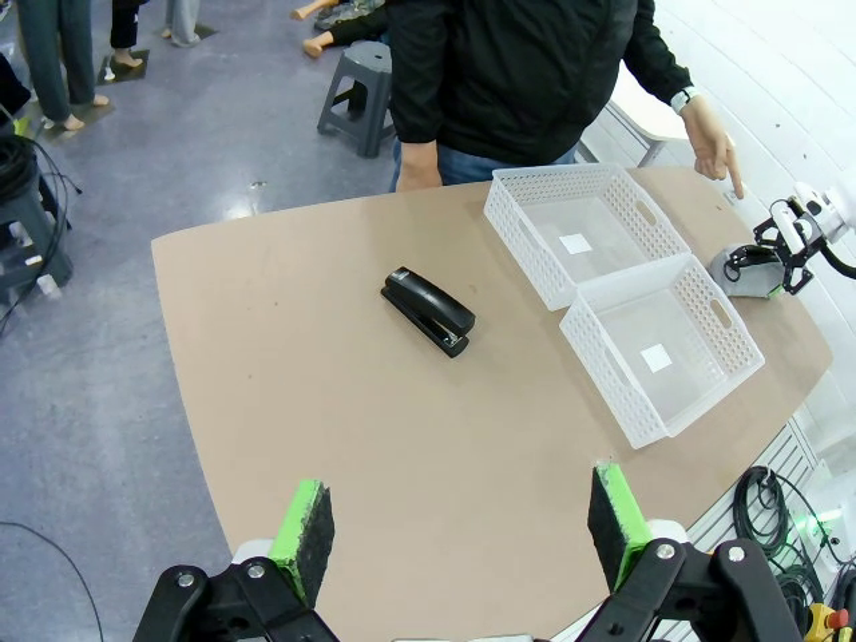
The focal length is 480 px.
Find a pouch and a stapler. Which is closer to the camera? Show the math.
Pouch: at (749, 268), depth ≈ 74.8 cm
Stapler: at (425, 312), depth ≈ 54.1 cm
Depths: 54.1 < 74.8
Answer: stapler
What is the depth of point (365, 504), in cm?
44.7
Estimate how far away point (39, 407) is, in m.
1.15
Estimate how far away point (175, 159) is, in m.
1.78
